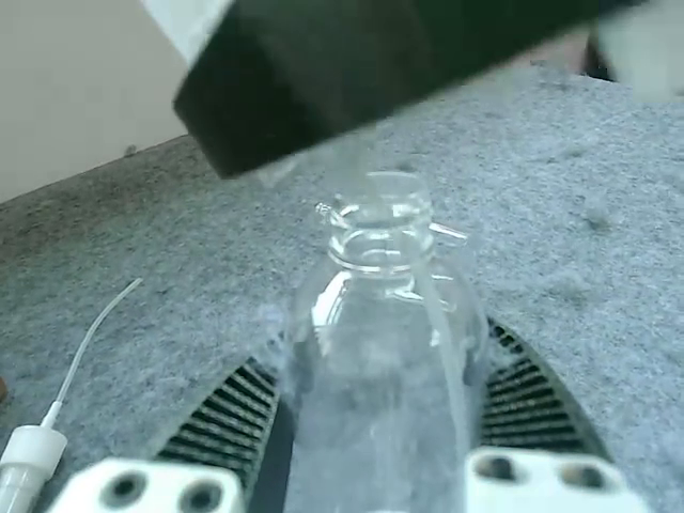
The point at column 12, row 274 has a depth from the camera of 13.3 inches.
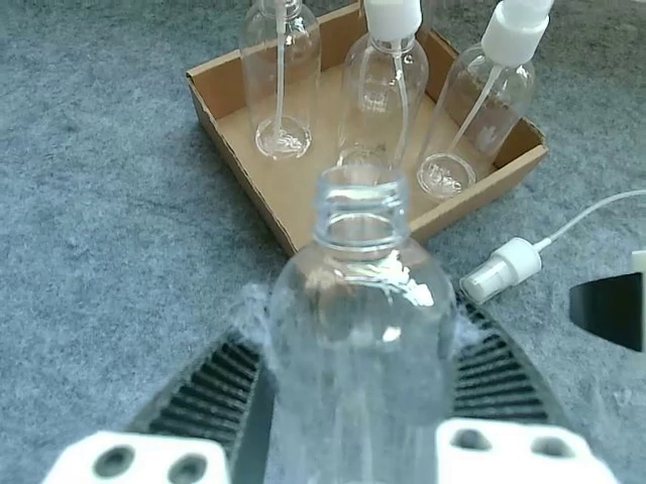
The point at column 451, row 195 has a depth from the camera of 10.7 inches.
